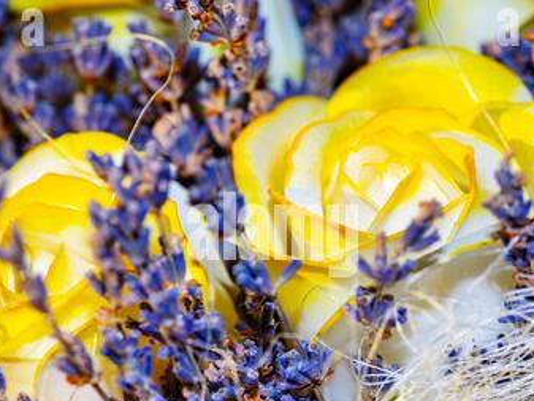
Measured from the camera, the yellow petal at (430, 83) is 30.6 cm away.
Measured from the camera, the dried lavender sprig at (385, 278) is 27.1 cm away.
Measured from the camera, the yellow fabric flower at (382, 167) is 28.7 cm away.
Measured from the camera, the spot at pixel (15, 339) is 27.8 cm away.
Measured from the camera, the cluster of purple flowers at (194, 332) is 27.8 cm away.
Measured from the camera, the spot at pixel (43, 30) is 35.4 cm away.
